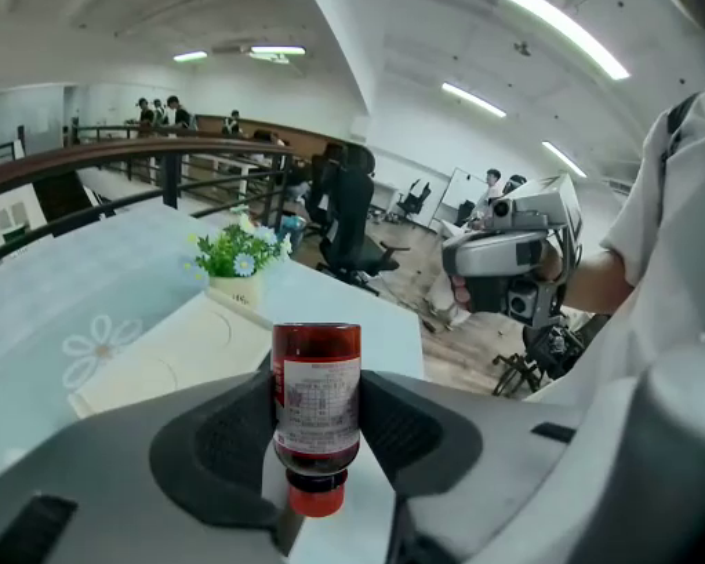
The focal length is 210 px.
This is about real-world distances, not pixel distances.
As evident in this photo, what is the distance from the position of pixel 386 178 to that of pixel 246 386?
5.349m

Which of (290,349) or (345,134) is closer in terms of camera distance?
(290,349)

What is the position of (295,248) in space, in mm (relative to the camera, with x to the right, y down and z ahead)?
(-567, -336, 2038)

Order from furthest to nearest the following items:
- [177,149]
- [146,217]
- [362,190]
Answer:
[362,190], [177,149], [146,217]

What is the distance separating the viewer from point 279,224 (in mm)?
2037

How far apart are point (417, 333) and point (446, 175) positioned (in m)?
5.184

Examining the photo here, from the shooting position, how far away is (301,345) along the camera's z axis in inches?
3.39

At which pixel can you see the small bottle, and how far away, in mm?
[315, 401], 82 mm

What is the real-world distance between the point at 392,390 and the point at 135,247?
628 millimetres

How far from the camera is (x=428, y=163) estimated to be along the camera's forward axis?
4.375 meters

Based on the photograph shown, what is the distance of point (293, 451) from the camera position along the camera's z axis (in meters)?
0.082

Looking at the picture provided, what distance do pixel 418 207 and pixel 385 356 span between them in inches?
203.27

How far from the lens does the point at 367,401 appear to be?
0.294ft

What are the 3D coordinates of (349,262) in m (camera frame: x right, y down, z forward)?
(-0.018, -0.133, 1.445)

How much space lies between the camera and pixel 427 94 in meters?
3.530

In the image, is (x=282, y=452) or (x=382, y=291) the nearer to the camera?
(x=282, y=452)

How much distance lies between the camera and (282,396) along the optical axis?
84mm

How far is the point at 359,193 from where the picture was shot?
1.260 metres
